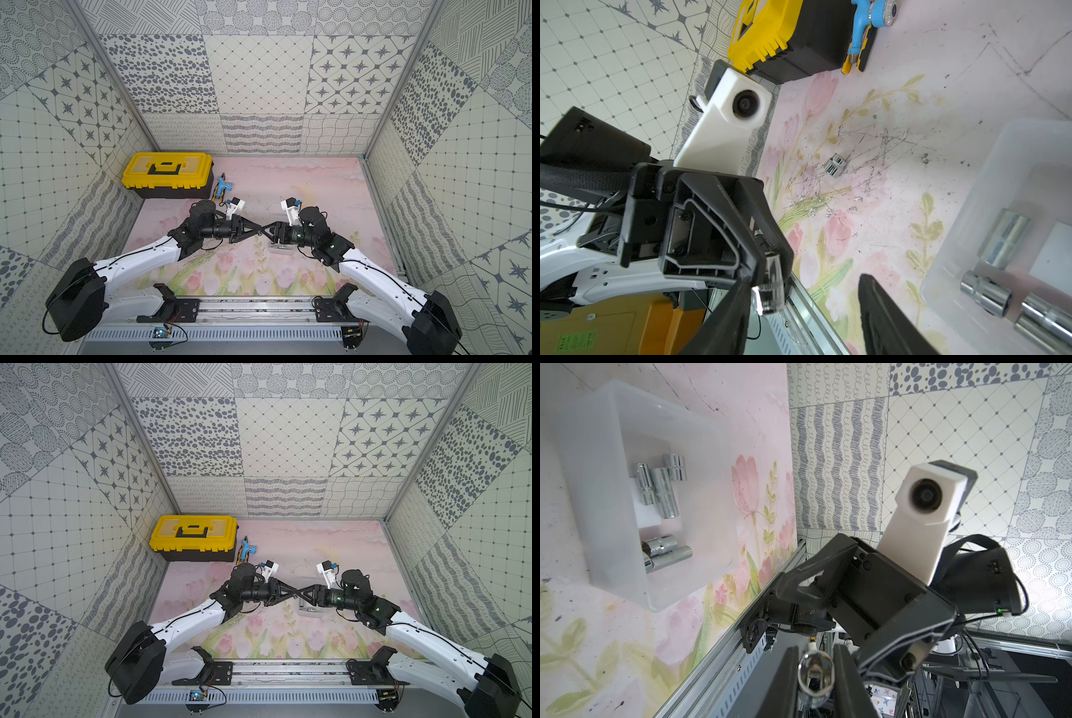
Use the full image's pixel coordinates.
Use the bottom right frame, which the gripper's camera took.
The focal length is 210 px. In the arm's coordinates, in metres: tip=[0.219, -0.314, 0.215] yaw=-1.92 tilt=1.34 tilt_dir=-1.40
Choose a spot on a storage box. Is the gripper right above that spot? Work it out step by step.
Storage box: at (573, 442)
Spot straight below the gripper: (544, 620)
Offset right in the picture ≈ 0.000 m
Offset up in the picture ≈ 0.120 m
Picture right, in the arm's axes = (cos(yaw), sin(yaw)) = (cos(-1.92), sin(-1.92)) = (-0.342, -0.940)
Picture up, in the arm's axes = (-sin(yaw), cos(yaw)) = (0.940, -0.342)
Move = offset right × picture right + offset up × picture up = 0.000 × (-0.342, -0.940) + 0.120 × (0.940, -0.342) = (0.113, -0.041) m
Target = tip + move = (0.219, -0.314) + (0.113, -0.041) = (0.332, -0.355) m
Distance to move = √(0.113² + (-0.041)²) = 0.120 m
Lined up (within 0.02 m)? 0.120 ≥ 0.02, so no
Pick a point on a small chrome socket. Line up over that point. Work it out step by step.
Small chrome socket: at (815, 674)
Spot straight below the gripper: (544, 620)
Offset right in the picture ≈ -0.020 m (measured parallel to the ground, though from here the point appears right of the landing spot)
Offset up in the picture ≈ 0.005 m (measured parallel to the ground, though from here the point appears below the landing spot)
Picture right, in the arm's axes = (cos(yaw), sin(yaw)) = (cos(-1.92), sin(-1.92)) = (-0.342, -0.940)
Picture up, in the arm's axes = (-sin(yaw), cos(yaw)) = (0.940, -0.342)
Move = offset right × picture right + offset up × picture up = -0.020 × (-0.342, -0.940) + 0.005 × (0.940, -0.342) = (0.012, 0.017) m
Target = tip + move = (0.219, -0.314) + (0.012, 0.017) = (0.231, -0.297) m
Distance to move = √(0.012² + 0.017²) = 0.021 m
Lined up already (within 0.02 m)? 0.021 ≥ 0.02, so no
